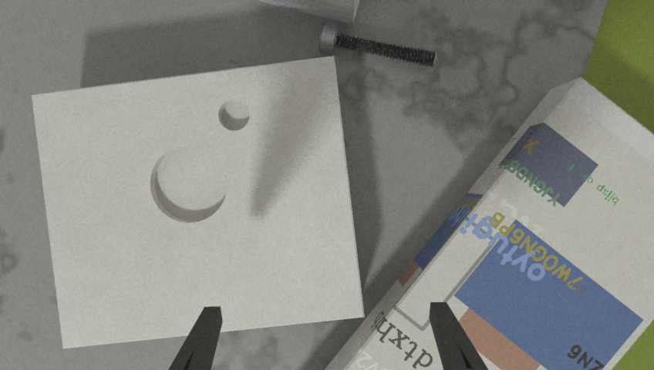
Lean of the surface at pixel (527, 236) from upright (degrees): 90
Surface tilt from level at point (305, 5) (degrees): 90
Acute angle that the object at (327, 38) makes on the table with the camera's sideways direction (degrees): 12
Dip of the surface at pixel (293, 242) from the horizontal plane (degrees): 0
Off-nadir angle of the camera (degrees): 2
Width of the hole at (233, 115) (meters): 0.01
